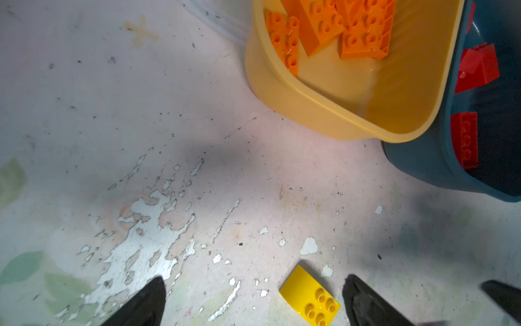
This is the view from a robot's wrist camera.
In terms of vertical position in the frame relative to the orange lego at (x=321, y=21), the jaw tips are further down.
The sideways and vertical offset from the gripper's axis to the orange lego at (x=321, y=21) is 6.2cm right and 13.0cm up.
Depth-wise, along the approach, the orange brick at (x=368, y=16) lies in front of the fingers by 15.9cm.
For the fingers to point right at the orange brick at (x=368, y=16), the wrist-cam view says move up.
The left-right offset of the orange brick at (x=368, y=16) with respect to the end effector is 11.2cm right.
